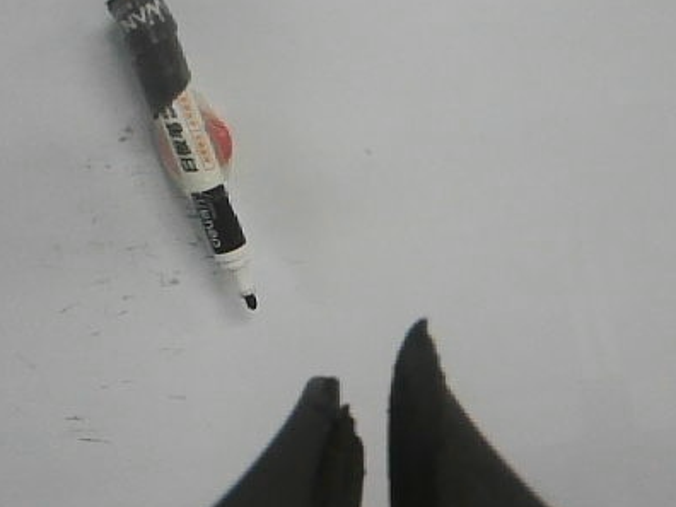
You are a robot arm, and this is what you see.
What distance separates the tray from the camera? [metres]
Not in view.
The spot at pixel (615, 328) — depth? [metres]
0.396
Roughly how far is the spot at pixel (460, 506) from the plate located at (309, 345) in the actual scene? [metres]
Not visible.
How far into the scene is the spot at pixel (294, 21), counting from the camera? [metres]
0.341
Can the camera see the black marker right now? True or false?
True.
